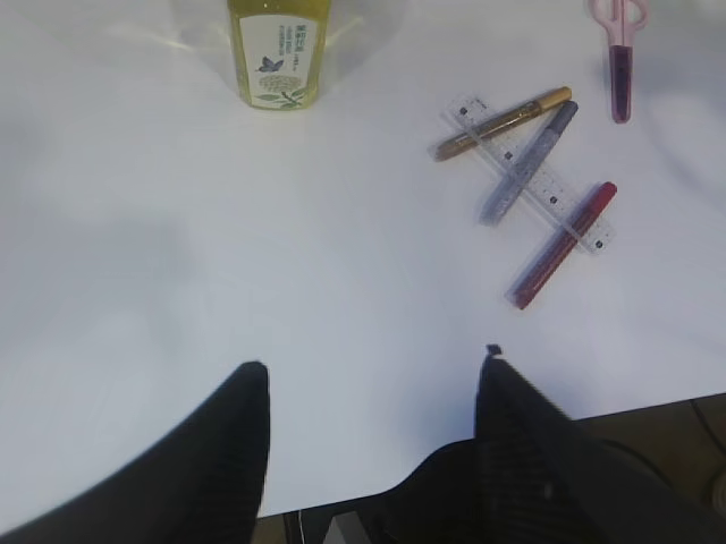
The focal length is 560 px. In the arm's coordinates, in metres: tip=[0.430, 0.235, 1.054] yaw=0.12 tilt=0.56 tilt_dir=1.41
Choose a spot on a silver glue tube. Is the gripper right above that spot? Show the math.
Silver glue tube: at (505, 195)
Going straight down, the gripper lands at: (299, 363)
Offset right in the image ≈ 0.160 m
Offset up in the image ≈ 0.132 m
Image right, in the arm's axes = (cos(yaw), sin(yaw)) = (cos(0.12), sin(0.12)) = (0.993, 0.120)
Image up, in the arm's axes = (-sin(yaw), cos(yaw)) = (-0.120, 0.993)
Move = offset right · image right + offset up · image up = 0.160 · (0.993, 0.120) + 0.132 · (-0.120, 0.993) = (0.143, 0.150) m
Target = tip + move = (0.430, 0.235) + (0.143, 0.150) = (0.573, 0.385) m
Distance to move = √(0.143² + 0.150²) = 0.207 m
Lined up (within 0.02 m)? 0.207 ≥ 0.02, so no
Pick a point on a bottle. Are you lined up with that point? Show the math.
Bottle: at (278, 34)
Going straight down, the gripper lands at: (299, 363)
Offset right in the image ≈ -0.022 m
Offset up in the image ≈ 0.190 m
Image right, in the arm's axes = (cos(yaw), sin(yaw)) = (cos(0.12), sin(0.12)) = (0.993, 0.120)
Image up, in the arm's axes = (-sin(yaw), cos(yaw)) = (-0.120, 0.993)
Move = offset right · image right + offset up · image up = -0.022 · (0.993, 0.120) + 0.190 · (-0.120, 0.993) = (-0.045, 0.186) m
Target = tip + move = (0.430, 0.235) + (-0.045, 0.186) = (0.385, 0.421) m
Distance to move = √((-0.045)² + 0.186²) = 0.191 m
Lined up (within 0.02 m)? 0.191 ≥ 0.02, so no
